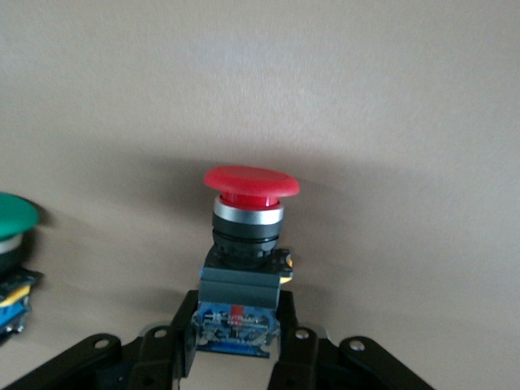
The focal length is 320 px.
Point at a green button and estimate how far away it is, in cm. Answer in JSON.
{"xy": [19, 215], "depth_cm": 14.6}
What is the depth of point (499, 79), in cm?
14.1
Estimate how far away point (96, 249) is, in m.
0.16
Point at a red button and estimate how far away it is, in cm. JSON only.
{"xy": [248, 187], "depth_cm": 12.2}
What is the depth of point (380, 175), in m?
0.15
